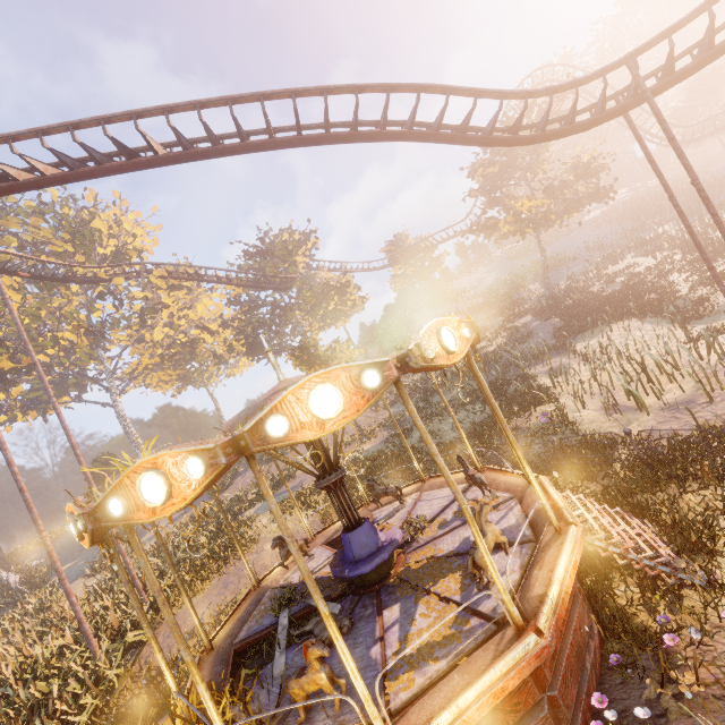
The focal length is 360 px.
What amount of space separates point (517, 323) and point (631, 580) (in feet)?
91.1

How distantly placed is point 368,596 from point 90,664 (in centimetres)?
964

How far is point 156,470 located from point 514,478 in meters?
7.29

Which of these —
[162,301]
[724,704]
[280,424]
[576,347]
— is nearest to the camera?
[280,424]

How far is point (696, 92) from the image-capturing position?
43719 millimetres

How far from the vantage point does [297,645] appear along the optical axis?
20.8ft

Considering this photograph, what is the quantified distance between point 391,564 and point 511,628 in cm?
312

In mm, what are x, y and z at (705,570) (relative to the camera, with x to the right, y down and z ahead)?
(5133, 3114, 5430)

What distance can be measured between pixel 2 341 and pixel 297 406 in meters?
38.0

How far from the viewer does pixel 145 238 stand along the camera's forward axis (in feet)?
135

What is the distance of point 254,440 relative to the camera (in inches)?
145

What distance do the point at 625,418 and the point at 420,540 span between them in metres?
7.19

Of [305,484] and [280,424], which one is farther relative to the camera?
[305,484]

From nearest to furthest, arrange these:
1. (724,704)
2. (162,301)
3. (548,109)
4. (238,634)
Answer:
(724,704) < (238,634) < (548,109) < (162,301)

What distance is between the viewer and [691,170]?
10141 millimetres

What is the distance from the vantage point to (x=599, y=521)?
652cm

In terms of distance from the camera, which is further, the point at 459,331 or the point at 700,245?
the point at 700,245

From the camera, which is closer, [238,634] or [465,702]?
[465,702]

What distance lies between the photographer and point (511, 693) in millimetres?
4301

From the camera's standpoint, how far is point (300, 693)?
4.55m

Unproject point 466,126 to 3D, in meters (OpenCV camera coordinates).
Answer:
(3.38, -7.71, 11.83)

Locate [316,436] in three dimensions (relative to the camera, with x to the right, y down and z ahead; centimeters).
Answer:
(-48, 78, 383)

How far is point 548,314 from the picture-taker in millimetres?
28797
